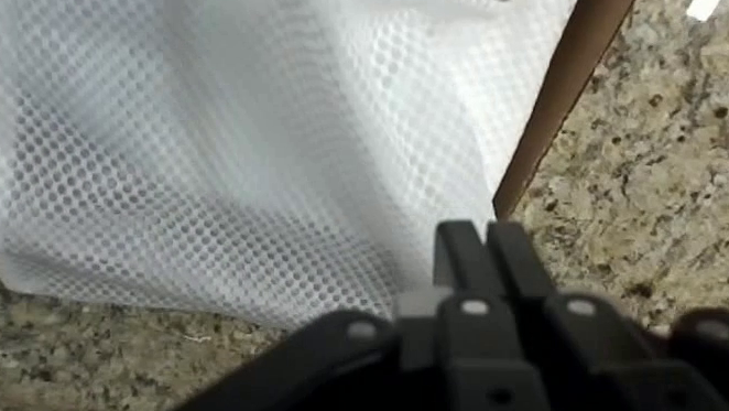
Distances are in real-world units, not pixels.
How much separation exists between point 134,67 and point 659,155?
10.69 inches

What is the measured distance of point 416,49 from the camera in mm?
312

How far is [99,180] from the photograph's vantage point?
36.9 cm

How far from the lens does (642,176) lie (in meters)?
0.438

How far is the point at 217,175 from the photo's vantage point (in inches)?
14.32

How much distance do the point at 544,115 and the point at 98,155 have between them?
211 mm

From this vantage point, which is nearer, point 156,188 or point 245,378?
point 245,378

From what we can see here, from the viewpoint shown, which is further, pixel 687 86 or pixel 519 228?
pixel 687 86

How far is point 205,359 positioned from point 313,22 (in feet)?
0.832

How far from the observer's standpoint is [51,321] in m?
0.451

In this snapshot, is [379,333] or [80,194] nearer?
[379,333]

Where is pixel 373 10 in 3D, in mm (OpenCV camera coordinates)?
(3, -71, 292)

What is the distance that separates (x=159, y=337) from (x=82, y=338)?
4.3cm

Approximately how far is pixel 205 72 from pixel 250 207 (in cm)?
7.1

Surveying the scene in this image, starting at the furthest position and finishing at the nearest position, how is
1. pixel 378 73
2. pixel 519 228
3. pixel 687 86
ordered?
1. pixel 687 86
2. pixel 378 73
3. pixel 519 228

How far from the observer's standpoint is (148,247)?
38.7 cm

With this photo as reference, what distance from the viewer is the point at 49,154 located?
36.0 cm

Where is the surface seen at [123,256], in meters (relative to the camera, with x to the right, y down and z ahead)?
(-0.116, 0.024, 0.386)

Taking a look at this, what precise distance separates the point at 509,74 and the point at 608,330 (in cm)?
24.1

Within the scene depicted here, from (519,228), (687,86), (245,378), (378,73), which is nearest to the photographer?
(245,378)

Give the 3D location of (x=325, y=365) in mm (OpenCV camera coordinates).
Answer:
(-6, 22, 113)

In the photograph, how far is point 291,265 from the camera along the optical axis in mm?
389

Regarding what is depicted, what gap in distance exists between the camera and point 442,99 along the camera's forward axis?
0.323 metres
